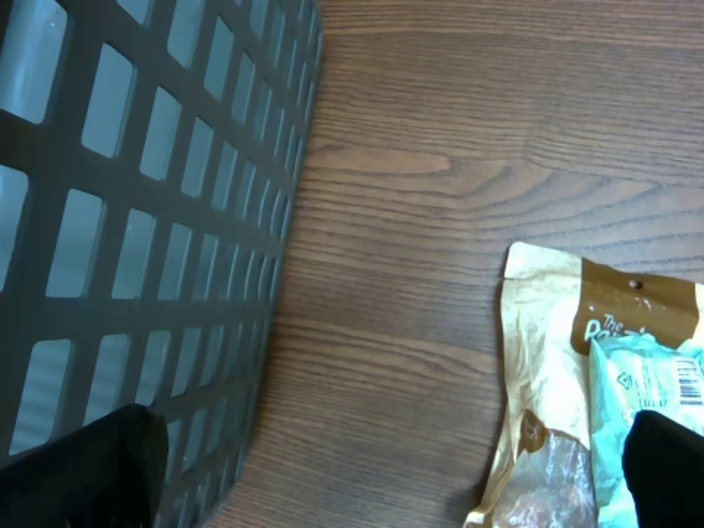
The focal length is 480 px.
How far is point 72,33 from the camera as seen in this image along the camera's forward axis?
10.5 cm

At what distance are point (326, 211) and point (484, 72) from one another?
0.466 ft

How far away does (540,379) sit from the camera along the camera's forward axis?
25.4cm

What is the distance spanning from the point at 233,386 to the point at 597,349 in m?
0.19

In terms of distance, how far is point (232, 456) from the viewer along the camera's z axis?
266 mm

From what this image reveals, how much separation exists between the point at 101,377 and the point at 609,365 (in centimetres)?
22.1

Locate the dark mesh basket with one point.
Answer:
(93, 220)

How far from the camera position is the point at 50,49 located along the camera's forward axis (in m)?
0.10

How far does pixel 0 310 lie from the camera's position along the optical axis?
0.330ft

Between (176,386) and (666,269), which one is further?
(666,269)

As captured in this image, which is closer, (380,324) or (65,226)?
(65,226)

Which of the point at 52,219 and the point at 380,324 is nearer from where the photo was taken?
the point at 52,219

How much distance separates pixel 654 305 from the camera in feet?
0.87

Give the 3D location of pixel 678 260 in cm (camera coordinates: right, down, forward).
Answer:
(20.0, -0.2, 27.6)

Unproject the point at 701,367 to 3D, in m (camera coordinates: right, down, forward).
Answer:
(0.192, 0.057, 0.246)

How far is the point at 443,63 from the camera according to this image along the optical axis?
0.32 m

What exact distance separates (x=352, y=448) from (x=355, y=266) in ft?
0.39

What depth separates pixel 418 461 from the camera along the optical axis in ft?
0.98
